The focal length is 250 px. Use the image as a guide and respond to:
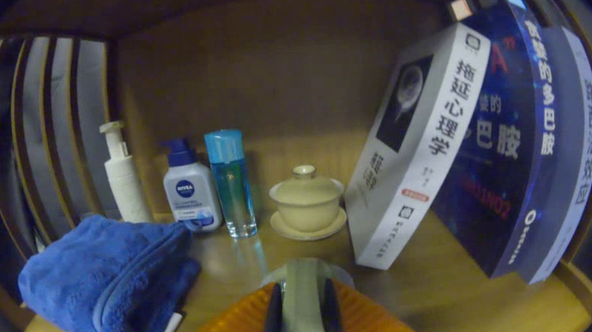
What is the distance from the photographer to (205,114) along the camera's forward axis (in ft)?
1.034

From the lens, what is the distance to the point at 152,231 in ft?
0.663

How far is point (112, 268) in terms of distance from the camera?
0.130 meters

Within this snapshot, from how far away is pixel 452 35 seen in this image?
0.434ft

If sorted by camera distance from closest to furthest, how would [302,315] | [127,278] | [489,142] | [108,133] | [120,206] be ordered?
1. [302,315]
2. [127,278]
3. [489,142]
4. [108,133]
5. [120,206]

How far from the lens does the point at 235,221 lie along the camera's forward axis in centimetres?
27.0

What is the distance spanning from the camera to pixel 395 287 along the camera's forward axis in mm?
167

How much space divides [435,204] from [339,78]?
0.730ft

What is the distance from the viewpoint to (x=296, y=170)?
0.261m

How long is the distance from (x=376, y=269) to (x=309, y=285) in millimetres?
101

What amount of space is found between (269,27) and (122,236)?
1.076ft

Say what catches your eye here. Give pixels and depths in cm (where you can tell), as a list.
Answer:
- blue cap (180, 154): 26.5 cm
- white pump bottle (124, 175): 25.9 cm
- folded blue towel (110, 281): 11.7 cm
- clear blue-capped bottle (231, 182)
- wooden countertop (458, 299): 13.5 cm

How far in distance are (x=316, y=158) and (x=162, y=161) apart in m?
0.228

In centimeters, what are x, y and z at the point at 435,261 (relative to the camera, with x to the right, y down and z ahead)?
(13.2, 10.1, 19.0)

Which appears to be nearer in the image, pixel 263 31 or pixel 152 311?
pixel 152 311

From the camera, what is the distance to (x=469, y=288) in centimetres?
14.3

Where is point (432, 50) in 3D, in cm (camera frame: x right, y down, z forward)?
(11.6, -12.0, 16.8)

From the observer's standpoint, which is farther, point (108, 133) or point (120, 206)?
point (120, 206)
